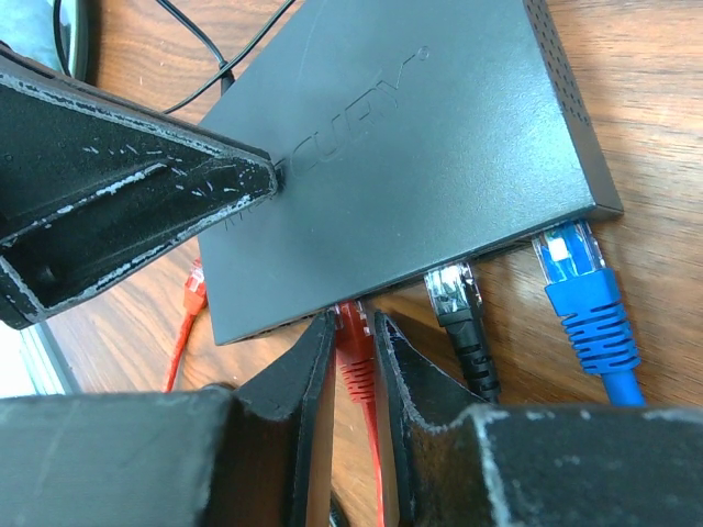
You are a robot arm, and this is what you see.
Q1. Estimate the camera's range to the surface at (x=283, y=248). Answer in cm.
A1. 15.3 centimeters.

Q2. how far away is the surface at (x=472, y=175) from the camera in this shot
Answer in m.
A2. 0.103 meters.

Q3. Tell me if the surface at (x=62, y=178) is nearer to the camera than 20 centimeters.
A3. Yes.

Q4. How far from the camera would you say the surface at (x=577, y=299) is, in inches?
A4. 3.8 inches.

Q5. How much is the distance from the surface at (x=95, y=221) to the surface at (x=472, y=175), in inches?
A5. 4.3 inches.

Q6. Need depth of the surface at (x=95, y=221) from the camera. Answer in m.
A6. 0.127 meters.

